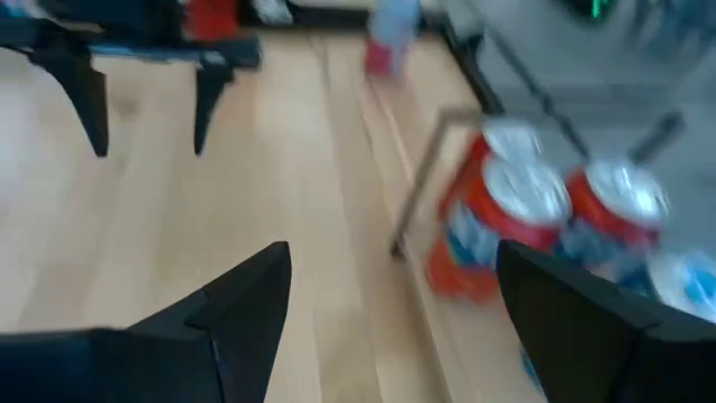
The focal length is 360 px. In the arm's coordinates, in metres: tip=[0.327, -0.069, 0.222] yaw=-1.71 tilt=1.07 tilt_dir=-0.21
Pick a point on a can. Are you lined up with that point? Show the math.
Can: pixel (512, 206)
Going straight down, the gripper lands: below the image
Gap right in the image ≈ 0.089 m
Gap up in the image ≈ 0.078 m
Image right, in the arm's axes = (cos(yaw), sin(yaw)) = (cos(-1.71), sin(-1.71)) = (-0.139, -0.990)
Image up, in the arm's axes = (-sin(yaw), cos(yaw)) = (0.990, -0.139)
Move = gap right × image right + gap up × image up = 0.089 × (-0.139, -0.990) + 0.078 × (0.990, -0.139) = (0.065, -0.099) m
New position = tip + move = (0.327, -0.069) + (0.065, -0.099) = (0.392, -0.168) m
Length of the move = √(0.065² + (-0.099)²) = 0.118 m
Lined up (within 0.02 m)? 0.118 ≥ 0.02, so no
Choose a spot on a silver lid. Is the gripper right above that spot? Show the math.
Silver lid: pixel (526, 185)
Going straight down, the gripper lands: below the image
Gap right in the image ≈ 0.102 m
Gap up in the image ≈ 0.095 m
Image right, in the arm's axes = (cos(yaw), sin(yaw)) = (cos(-1.71), sin(-1.71)) = (-0.139, -0.990)
Image up, in the arm's axes = (-sin(yaw), cos(yaw)) = (0.990, -0.139)
Move = gap right × image right + gap up × image up = 0.102 × (-0.139, -0.990) + 0.095 × (0.990, -0.139) = (0.080, -0.114) m
New position = tip + move = (0.327, -0.069) + (0.080, -0.114) = (0.407, -0.183) m
Length of the move = √(0.080² + (-0.114)²) = 0.139 m
Lined up (within 0.02 m)? 0.139 ≥ 0.02, so no
